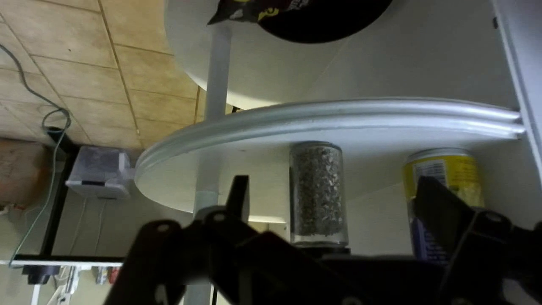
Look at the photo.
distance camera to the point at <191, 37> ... 467 mm
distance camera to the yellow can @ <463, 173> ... 242 mm
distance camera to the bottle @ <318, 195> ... 228 mm
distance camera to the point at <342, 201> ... 236 mm
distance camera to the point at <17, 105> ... 1568 mm
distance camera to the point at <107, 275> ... 2138 mm
